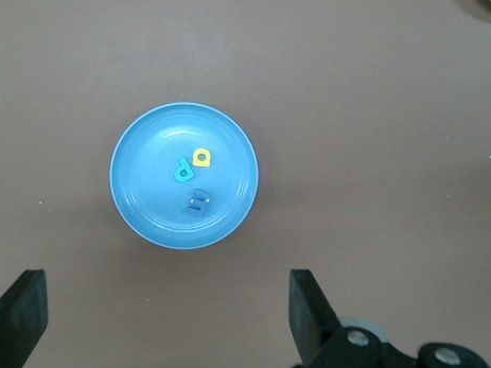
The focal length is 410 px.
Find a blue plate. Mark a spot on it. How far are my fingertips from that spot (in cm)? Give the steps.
Where the fingertips would meet: pixel (169, 278), depth ≈ 16.4 cm
Blue plate: pixel (181, 204), depth ≈ 56.8 cm
Ahead = object depth - fingertip depth = 56.8 - 16.4 = 40.4 cm
Right of the fingertips ≈ -0.8 cm
Down from the fingertips ≈ 4.9 cm
Straight-line distance = √(ahead² + right² + down²) = √(40.4² + (-0.8)² + 4.9²) = 40.7 cm
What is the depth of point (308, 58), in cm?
57.2
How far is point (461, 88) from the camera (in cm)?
57.9
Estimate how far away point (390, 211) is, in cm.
58.2
